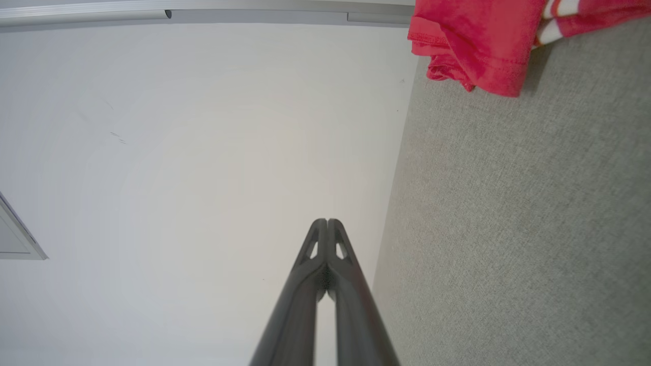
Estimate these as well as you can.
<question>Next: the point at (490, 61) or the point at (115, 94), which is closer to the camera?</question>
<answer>Of the point at (115, 94) and the point at (490, 61), the one nearer the lens is the point at (490, 61).</answer>
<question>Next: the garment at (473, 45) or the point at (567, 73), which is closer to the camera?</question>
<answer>Of the point at (567, 73) and the garment at (473, 45), the one nearer the lens is the point at (567, 73).</answer>
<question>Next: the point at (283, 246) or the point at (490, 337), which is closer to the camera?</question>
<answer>Of the point at (490, 337) and the point at (283, 246), the one nearer the lens is the point at (490, 337).</answer>
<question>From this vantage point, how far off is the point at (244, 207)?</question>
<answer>The point at (244, 207) appears at a camera distance of 26.2 inches.</answer>
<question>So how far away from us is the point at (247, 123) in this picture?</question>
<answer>The estimated depth of the point at (247, 123) from the camera is 22.8 inches.</answer>
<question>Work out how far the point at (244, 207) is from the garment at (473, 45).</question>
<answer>The straight-line distance between the point at (244, 207) and the garment at (473, 45) is 23.9 inches.</answer>
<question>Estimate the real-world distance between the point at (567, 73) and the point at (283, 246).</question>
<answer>The distance of the point at (567, 73) from the point at (283, 246) is about 27.3 inches.</answer>
